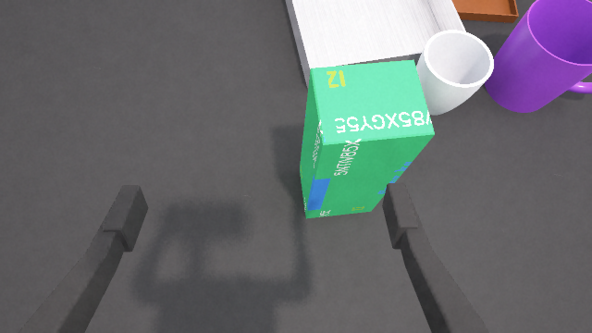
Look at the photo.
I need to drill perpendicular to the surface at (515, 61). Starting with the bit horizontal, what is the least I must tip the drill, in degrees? approx. 3°
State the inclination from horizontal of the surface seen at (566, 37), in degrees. approx. 87°
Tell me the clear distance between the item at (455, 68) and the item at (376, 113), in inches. approx. 2.8 inches
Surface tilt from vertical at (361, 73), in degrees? approx. 90°
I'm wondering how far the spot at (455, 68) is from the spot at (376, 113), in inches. approx. 7.8 inches
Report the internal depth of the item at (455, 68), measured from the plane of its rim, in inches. approx. 2.1 inches
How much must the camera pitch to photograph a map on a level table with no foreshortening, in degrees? approx. 22°
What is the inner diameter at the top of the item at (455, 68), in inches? approx. 2.0 inches
